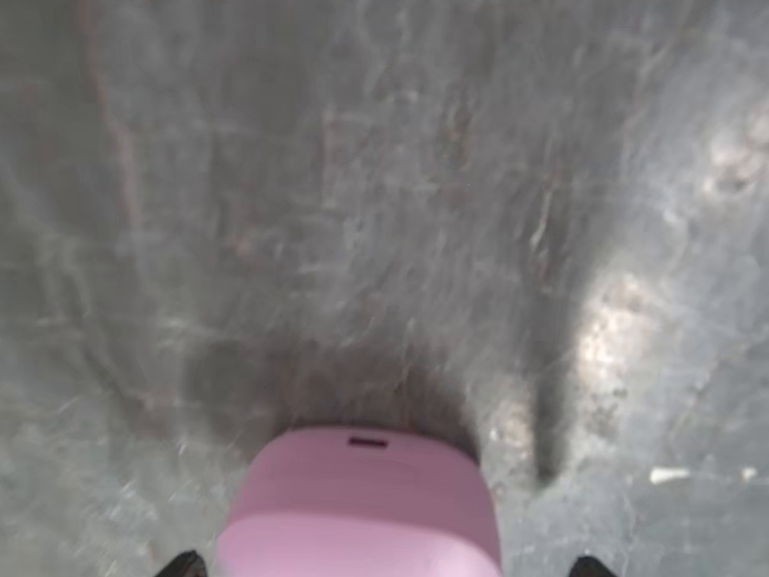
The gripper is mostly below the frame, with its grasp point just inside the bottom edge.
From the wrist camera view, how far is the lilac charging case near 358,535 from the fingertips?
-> 2.3 cm
